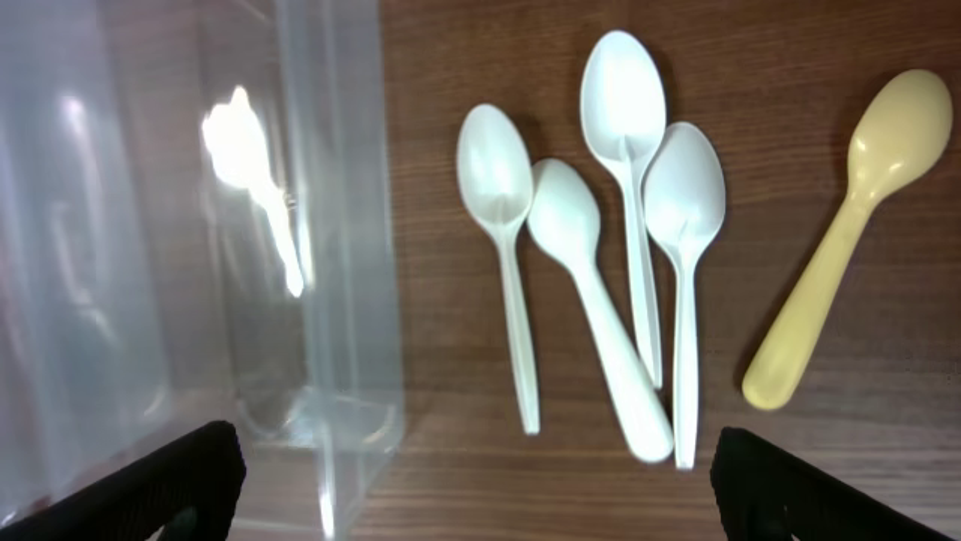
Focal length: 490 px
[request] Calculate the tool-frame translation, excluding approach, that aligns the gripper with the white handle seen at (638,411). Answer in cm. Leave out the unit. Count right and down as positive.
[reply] [8.0, 9.2]
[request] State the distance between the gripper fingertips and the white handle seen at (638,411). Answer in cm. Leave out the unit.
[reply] 16.9
